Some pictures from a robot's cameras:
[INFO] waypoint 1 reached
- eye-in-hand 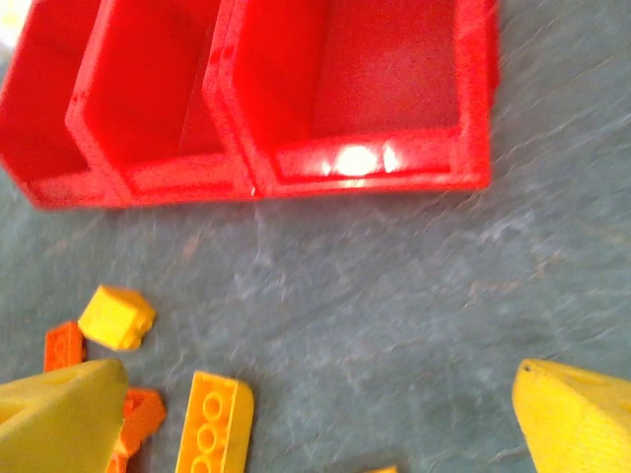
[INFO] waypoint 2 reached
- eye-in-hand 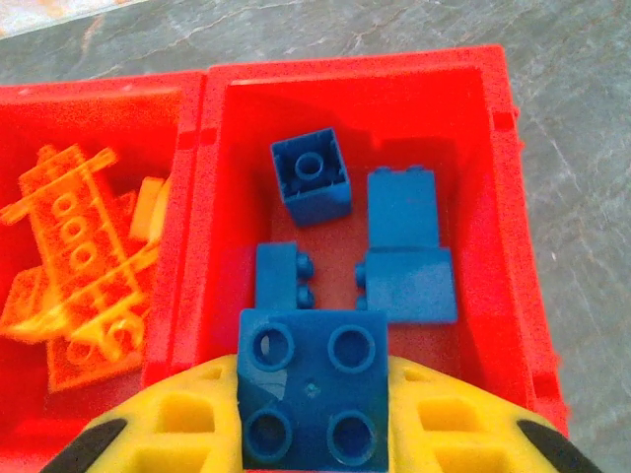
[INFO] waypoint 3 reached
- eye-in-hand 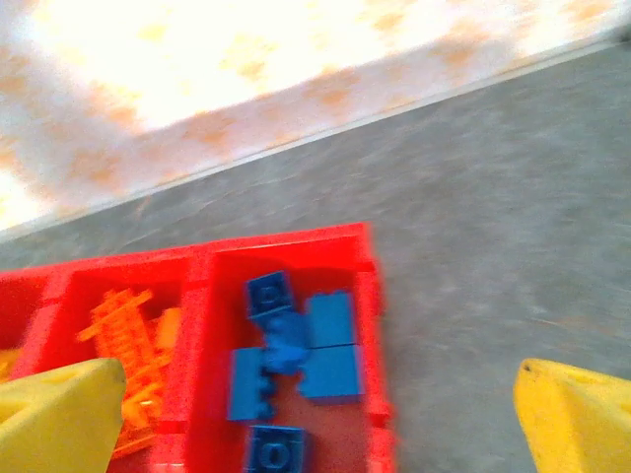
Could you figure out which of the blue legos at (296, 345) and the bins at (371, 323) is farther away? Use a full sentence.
Given the blue legos at (296, 345) and the bins at (371, 323), the farther one from the lens is the blue legos.
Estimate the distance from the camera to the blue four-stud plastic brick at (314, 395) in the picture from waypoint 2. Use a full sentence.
From the lens, the blue four-stud plastic brick at (314, 395) in the picture from waypoint 2 is about 8 centimetres away.
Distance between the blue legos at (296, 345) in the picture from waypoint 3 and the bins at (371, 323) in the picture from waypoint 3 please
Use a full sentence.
The blue legos at (296, 345) in the picture from waypoint 3 and the bins at (371, 323) in the picture from waypoint 3 are 6 centimetres apart.
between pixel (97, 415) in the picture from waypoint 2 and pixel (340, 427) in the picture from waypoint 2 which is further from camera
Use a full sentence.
Between pixel (97, 415) in the picture from waypoint 2 and pixel (340, 427) in the picture from waypoint 2, the greater distance from the camera belongs to pixel (97, 415) in the picture from waypoint 2.
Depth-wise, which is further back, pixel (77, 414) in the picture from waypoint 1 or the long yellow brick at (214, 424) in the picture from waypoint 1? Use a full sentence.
Of pixel (77, 414) in the picture from waypoint 1 and the long yellow brick at (214, 424) in the picture from waypoint 1, the one with the larger depth is the long yellow brick at (214, 424) in the picture from waypoint 1.
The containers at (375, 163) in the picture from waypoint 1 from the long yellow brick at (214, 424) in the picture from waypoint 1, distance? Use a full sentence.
The segment joining the containers at (375, 163) in the picture from waypoint 1 and the long yellow brick at (214, 424) in the picture from waypoint 1 has a length of 16 centimetres.
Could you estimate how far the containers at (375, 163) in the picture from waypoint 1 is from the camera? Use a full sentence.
The camera is separated from the containers at (375, 163) in the picture from waypoint 1 by 18 centimetres.
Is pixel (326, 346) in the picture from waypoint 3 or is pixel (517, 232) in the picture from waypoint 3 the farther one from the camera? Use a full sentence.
Measured from the camera, the farther of pixel (326, 346) in the picture from waypoint 3 and pixel (517, 232) in the picture from waypoint 3 is pixel (517, 232) in the picture from waypoint 3.
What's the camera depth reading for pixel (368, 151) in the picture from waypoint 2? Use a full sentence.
Measured from the camera, pixel (368, 151) in the picture from waypoint 2 is 21 centimetres away.
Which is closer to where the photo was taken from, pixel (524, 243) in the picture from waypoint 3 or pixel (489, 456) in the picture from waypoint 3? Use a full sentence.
Between pixel (524, 243) in the picture from waypoint 3 and pixel (489, 456) in the picture from waypoint 3, the one closer to the camera is pixel (489, 456) in the picture from waypoint 3.
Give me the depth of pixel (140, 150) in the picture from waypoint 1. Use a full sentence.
The z-distance from the camera to pixel (140, 150) in the picture from waypoint 1 is 28 centimetres.
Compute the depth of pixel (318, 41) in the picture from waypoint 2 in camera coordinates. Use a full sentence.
The camera sees pixel (318, 41) in the picture from waypoint 2 at a depth of 26 centimetres.
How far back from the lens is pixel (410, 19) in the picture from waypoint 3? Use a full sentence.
The estimated depth of pixel (410, 19) in the picture from waypoint 3 from the camera is 38 centimetres.
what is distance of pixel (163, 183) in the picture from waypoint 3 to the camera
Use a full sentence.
Pixel (163, 183) in the picture from waypoint 3 sits 47 centimetres from the camera.
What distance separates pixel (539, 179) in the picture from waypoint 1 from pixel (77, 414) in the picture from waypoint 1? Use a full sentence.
The distance of pixel (539, 179) in the picture from waypoint 1 from pixel (77, 414) in the picture from waypoint 1 is about 20 centimetres.
